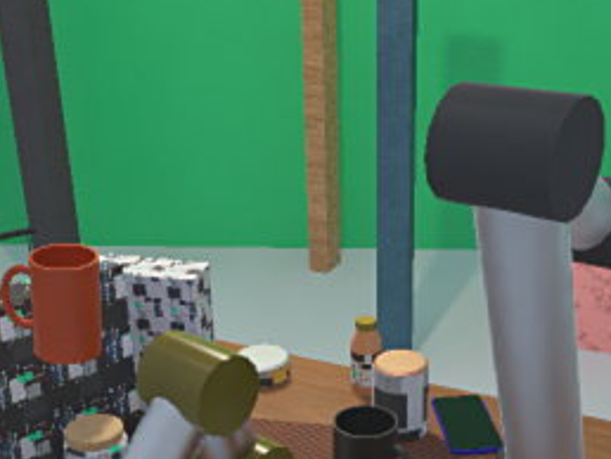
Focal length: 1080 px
The direct distance between the can @ <403, 391> and the mug @ <60, 304> works out to 53 centimeters.
The distance from the camera to the mug @ <60, 304> is 109 centimeters.
The vector from the bottle @ <363, 356> to pixel <181, 325> has a length of 27 centimeters.
Looking through the camera, pixel <105, 313> is about 137 centimeters away.
The Euclidean distance from pixel <86, 436> to pixel <105, 313> measures 17 centimeters.
Checking pixel <48, 453> against the bottle @ <363, 356>, the one with less depth is pixel <48, 453>.
From the look of it, pixel <86, 436> is 129 centimeters from the camera.
The estimated distance from pixel <337, 419> to pixel <48, 453> is 38 centimeters.
